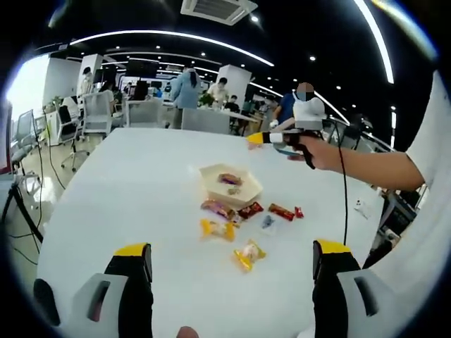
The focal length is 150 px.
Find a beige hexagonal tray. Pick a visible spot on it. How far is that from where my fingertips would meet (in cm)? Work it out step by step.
Where the fingertips would meet: at (226, 231), depth ≈ 12.4 cm
Beige hexagonal tray: at (208, 172), depth ≈ 51.1 cm
Ahead = object depth - fingertip depth = 51.1 - 12.4 = 38.7 cm
Right of the fingertips ≈ -6.7 cm
Down from the fingertips ≈ -5.5 cm
Straight-line distance = √(ahead² + right² + down²) = √(38.7² + (-6.7)² + (-5.5)²) = 39.7 cm
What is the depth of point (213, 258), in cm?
25.7
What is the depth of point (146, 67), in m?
1.798
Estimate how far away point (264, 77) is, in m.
5.031
